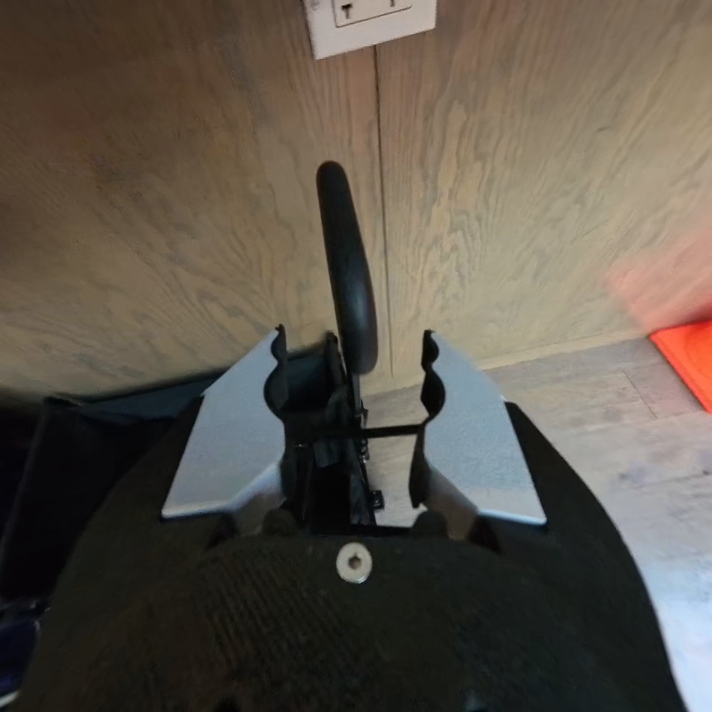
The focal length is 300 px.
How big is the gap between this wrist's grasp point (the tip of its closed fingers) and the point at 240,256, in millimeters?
379

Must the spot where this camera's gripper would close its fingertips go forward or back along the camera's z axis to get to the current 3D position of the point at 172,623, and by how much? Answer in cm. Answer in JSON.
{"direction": "back", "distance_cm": 11.0}

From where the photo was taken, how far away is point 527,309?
74.3cm

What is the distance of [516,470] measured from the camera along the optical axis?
6.9cm

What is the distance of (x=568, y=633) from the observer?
4.2 centimetres

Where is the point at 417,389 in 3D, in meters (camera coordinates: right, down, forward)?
(0.214, 0.116, 1.044)

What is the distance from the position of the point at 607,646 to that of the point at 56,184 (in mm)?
524

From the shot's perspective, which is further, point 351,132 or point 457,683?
point 351,132

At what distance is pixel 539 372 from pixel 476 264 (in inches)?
25.53

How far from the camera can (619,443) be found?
2.928ft

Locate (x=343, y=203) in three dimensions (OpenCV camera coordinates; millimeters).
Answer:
(-7, -88, 172)

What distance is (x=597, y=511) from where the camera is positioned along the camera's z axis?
0.062 m

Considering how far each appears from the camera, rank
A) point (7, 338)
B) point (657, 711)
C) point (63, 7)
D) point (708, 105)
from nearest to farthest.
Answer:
point (657, 711) → point (63, 7) → point (708, 105) → point (7, 338)

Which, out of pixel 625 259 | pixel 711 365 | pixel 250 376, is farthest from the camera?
pixel 711 365

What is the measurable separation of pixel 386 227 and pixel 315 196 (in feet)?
0.387

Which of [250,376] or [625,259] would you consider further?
[625,259]

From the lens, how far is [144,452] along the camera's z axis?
0.793 m

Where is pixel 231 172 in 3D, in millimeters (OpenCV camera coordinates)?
(-147, -217, 353)

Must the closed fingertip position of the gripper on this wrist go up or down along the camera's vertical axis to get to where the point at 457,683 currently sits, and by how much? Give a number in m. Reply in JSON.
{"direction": "down", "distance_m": 0.057}

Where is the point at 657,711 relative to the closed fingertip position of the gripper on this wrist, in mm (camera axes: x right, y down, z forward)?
(39, 60, -114)

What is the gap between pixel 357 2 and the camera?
0.251m

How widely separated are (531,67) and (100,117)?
441mm

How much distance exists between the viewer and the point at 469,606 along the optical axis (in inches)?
1.77

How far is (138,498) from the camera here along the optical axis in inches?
2.48

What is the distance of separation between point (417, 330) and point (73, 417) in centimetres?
83.7

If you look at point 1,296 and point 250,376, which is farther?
point 1,296

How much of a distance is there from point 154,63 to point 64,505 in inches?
32.04
